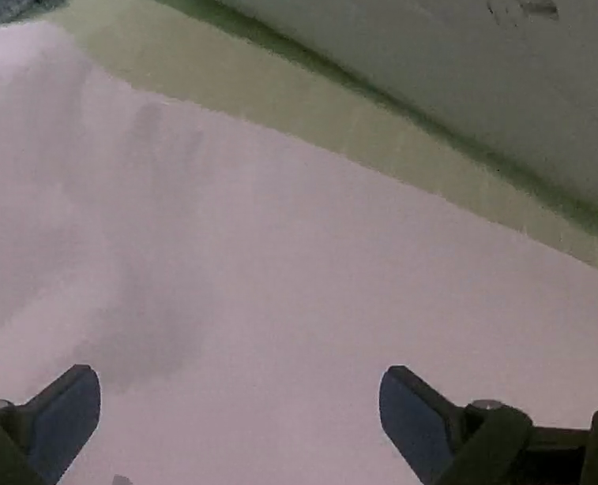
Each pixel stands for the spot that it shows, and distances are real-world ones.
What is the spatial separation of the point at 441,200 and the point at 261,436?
20.9 cm

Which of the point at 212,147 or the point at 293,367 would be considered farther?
the point at 212,147

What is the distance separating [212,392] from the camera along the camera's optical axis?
251 mm

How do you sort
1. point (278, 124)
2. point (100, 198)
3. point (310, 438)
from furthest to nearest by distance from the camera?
point (278, 124), point (100, 198), point (310, 438)

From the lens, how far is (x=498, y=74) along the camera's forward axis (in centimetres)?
37.4

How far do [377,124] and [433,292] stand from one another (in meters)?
0.15

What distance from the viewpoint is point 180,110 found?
14.42 inches

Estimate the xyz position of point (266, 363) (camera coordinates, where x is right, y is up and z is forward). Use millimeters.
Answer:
(-15, -56, 269)

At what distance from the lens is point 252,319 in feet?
0.93

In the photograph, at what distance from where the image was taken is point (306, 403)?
0.26m

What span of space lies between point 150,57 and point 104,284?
19.8cm

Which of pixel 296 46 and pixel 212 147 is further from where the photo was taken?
pixel 296 46

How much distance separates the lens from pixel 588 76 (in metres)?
0.34

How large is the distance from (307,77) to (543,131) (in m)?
0.18

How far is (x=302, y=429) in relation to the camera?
0.25 metres

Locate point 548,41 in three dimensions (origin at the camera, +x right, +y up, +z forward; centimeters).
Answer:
(16.1, 12.8, 33.9)

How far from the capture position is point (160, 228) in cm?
30.2

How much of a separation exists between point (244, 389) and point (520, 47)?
0.27 metres

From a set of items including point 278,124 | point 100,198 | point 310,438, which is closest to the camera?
point 310,438

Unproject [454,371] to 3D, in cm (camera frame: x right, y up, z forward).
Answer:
(8.1, -6.7, 29.3)

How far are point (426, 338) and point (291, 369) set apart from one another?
79 millimetres

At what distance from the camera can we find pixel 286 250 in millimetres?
317
